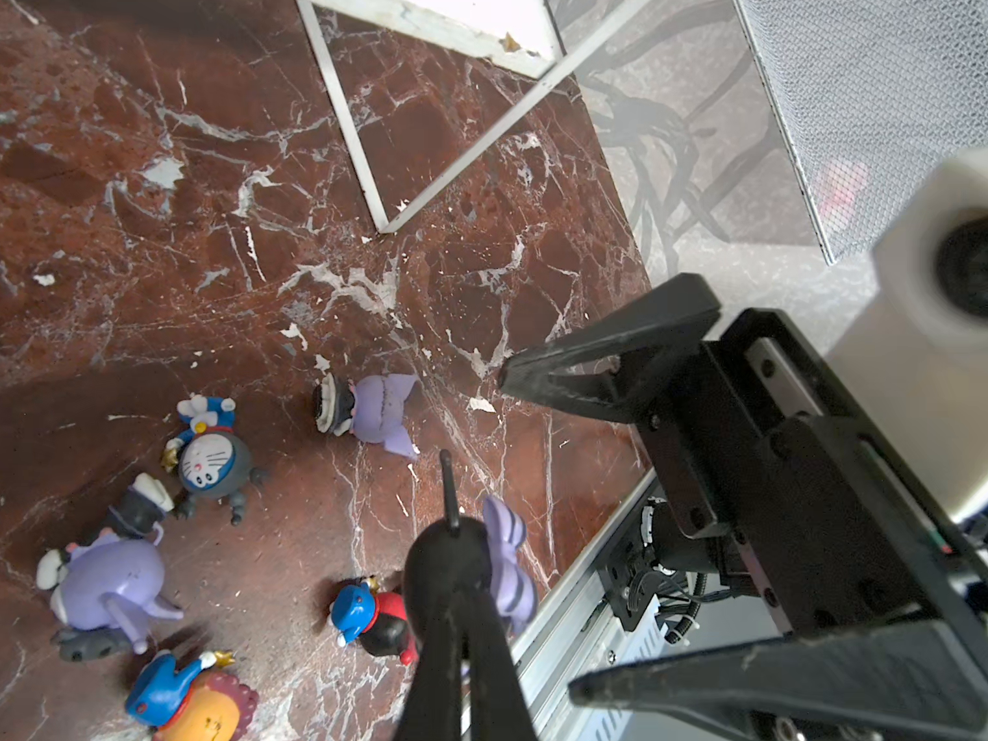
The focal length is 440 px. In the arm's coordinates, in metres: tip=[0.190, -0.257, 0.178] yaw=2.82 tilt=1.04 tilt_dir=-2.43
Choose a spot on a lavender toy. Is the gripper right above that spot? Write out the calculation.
Lavender toy: at (363, 410)
Going straight down, the gripper lands at: (234, 583)
Error right in the image ~ 0.046 m
Error up in the image ~ 0.084 m
Image right, in the arm's axes = (cos(yaw), sin(yaw)) = (cos(2.82), sin(2.82)) = (-0.949, 0.316)
Image up, in the arm's axes = (-sin(yaw), cos(yaw)) = (-0.316, -0.949)
Move = error right * image right + error up * image up = 0.046 * (-0.949, 0.316) + 0.084 * (-0.316, -0.949) = (-0.070, -0.065) m
Target = tip + move = (0.190, -0.257) + (-0.070, -0.065) = (0.120, -0.322) m
Length of the move = sqrt((-0.070)**2 + (-0.065)**2) = 0.096 m
Lined up (within 0.02 m)? 0.096 >= 0.02, so no
